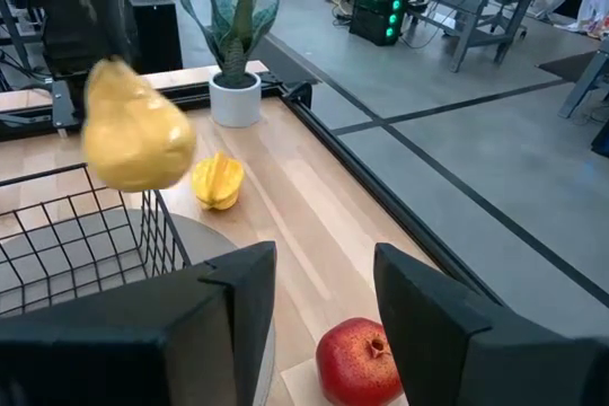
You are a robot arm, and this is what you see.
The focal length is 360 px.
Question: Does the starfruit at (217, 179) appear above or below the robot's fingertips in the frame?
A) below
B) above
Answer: B

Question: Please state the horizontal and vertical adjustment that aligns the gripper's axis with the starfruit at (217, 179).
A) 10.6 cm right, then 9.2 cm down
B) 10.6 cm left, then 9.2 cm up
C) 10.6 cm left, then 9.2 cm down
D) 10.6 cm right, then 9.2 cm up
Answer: C

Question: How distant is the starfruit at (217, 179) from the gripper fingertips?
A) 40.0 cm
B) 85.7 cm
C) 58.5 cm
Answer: A

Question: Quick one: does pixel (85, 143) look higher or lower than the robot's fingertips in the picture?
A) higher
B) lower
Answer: A

